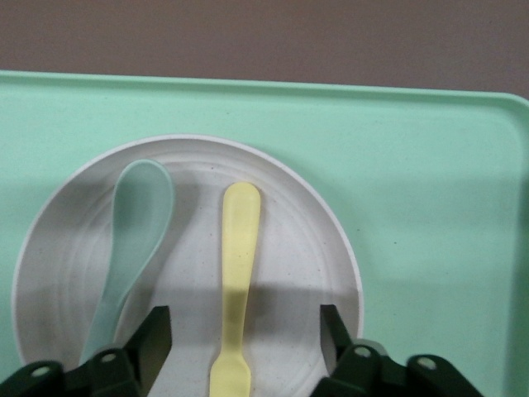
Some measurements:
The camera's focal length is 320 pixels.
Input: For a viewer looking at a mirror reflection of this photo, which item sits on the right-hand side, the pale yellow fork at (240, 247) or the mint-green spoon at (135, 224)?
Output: the mint-green spoon
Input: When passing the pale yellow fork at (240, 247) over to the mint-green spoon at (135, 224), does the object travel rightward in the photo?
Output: no
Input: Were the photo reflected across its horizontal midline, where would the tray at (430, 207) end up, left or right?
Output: right
